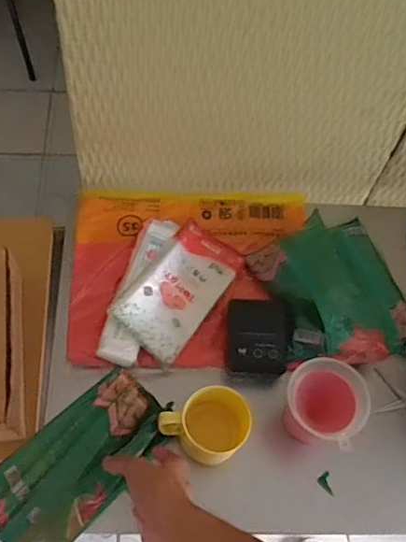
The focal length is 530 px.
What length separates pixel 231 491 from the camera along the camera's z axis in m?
0.690

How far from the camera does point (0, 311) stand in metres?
0.728

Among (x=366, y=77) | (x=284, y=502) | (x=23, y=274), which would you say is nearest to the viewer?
(x=284, y=502)

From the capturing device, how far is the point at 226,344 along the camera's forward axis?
28.90 inches

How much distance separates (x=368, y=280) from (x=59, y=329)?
1.508 ft

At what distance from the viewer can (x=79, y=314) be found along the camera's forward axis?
0.757 meters

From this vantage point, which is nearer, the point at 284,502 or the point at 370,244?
the point at 284,502

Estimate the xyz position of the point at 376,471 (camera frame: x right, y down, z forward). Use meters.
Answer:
(0.231, 0.268, 0.718)

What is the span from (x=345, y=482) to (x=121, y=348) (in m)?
0.342

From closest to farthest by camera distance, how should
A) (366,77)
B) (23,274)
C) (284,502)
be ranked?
1. (284,502)
2. (366,77)
3. (23,274)

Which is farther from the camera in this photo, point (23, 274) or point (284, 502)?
point (23, 274)

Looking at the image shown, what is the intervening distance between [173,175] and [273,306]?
0.963ft

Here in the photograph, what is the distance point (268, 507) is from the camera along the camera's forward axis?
2.244 feet

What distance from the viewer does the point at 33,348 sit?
79.3 cm

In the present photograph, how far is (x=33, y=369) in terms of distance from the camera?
30.65 inches

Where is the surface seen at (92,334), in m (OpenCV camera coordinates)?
(-0.157, 0.090, 0.750)

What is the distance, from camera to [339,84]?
0.771 metres

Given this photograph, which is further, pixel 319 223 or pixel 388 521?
pixel 319 223

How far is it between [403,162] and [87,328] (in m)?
0.591

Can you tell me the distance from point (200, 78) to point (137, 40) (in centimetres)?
10.1

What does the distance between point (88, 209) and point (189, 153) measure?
18.7 centimetres

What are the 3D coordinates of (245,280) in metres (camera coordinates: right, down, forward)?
(0.062, 0.015, 0.806)

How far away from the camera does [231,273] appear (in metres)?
0.812
